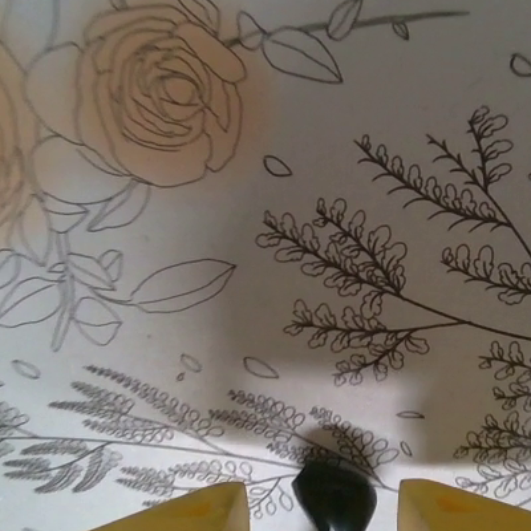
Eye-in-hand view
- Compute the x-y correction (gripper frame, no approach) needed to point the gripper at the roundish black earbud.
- Right by 0.1 inches / down by 0.3 inches
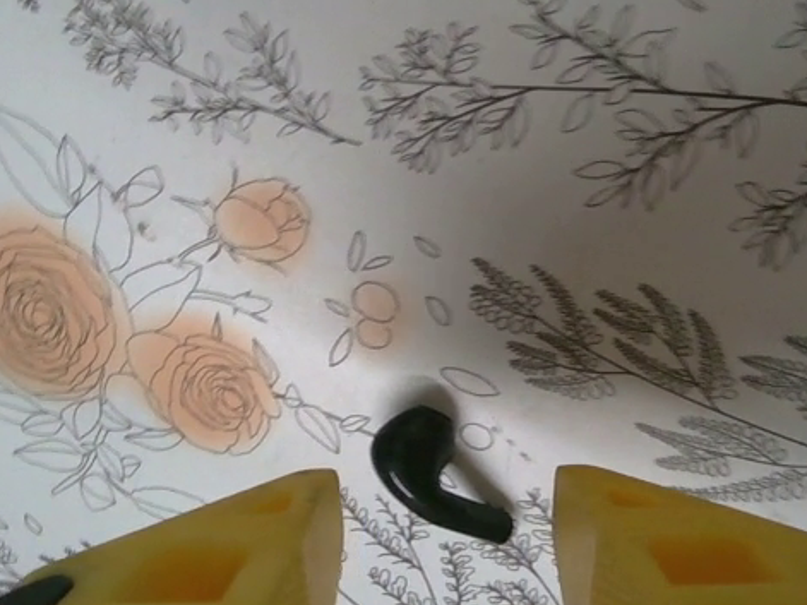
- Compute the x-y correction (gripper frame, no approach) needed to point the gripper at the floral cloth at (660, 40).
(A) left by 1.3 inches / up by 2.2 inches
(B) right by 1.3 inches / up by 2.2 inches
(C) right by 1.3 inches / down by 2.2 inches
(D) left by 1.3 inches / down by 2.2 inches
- B
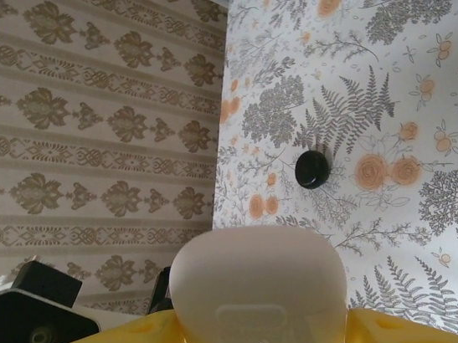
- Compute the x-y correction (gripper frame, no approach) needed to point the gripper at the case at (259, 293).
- Left by 0.1 inches / up by 0.7 inches
